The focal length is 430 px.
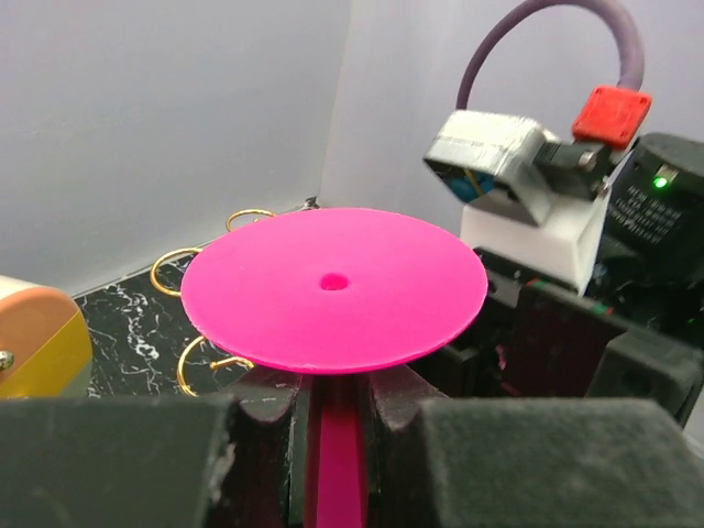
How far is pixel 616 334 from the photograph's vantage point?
0.14 m

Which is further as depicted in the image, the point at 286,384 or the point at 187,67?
the point at 187,67

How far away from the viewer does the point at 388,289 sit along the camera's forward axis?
103 mm

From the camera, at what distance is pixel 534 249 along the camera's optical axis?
0.17 meters

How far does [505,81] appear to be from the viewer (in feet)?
2.34

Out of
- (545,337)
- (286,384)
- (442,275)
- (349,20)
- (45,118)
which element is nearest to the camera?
(286,384)

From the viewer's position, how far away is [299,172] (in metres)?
1.07

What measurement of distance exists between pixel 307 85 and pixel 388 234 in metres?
0.90

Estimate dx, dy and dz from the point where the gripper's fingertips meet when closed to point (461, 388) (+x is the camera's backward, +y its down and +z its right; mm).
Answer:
(-52, 38, 57)

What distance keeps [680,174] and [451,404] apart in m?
0.20

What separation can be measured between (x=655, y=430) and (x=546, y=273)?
14.8 cm

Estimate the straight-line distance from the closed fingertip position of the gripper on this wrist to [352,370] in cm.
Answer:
6.5

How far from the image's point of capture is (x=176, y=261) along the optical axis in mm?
866

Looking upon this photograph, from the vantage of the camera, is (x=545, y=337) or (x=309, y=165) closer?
(x=545, y=337)

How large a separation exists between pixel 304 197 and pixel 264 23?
44.2cm

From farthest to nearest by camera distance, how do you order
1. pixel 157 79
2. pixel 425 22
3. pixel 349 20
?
1. pixel 349 20
2. pixel 425 22
3. pixel 157 79

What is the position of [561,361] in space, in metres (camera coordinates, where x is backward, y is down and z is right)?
(-0.157, 0.035, 0.080)

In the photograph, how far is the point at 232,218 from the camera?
93.8 cm

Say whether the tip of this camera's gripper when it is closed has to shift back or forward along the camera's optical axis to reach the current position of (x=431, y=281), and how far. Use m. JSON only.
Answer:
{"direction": "back", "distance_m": 0.044}

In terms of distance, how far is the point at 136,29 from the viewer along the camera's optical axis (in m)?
0.64

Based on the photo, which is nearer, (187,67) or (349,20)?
(187,67)

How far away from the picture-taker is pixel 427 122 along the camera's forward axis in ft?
2.78

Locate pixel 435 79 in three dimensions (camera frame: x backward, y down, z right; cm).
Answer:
(-80.2, -35.0, 17.0)

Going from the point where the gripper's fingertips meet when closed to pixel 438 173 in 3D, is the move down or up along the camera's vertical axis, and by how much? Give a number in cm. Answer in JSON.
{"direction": "up", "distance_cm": 5.7}

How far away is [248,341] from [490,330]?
14.1cm

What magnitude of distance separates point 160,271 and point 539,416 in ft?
2.90

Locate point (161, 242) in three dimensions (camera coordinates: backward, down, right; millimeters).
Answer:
(-860, -49, -367)
